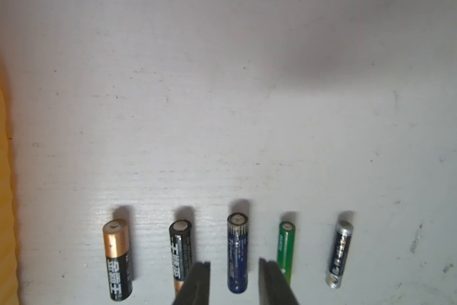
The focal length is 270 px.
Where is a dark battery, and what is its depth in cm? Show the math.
Location: (343, 230)
Endpoints: (332, 287), (345, 220)
Size in the image = sqrt((345 - 332)^2 + (287 - 220)^2) = 68 px
Actual size: about 4.3 cm
Distance from the camera = focal length * actual size / size in the image = 270 * 4.3 / 68 = 17.1 cm
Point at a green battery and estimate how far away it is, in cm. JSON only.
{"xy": [285, 228], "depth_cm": 16.5}
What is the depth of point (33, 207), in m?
0.167
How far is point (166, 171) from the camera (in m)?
0.162
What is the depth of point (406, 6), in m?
0.140
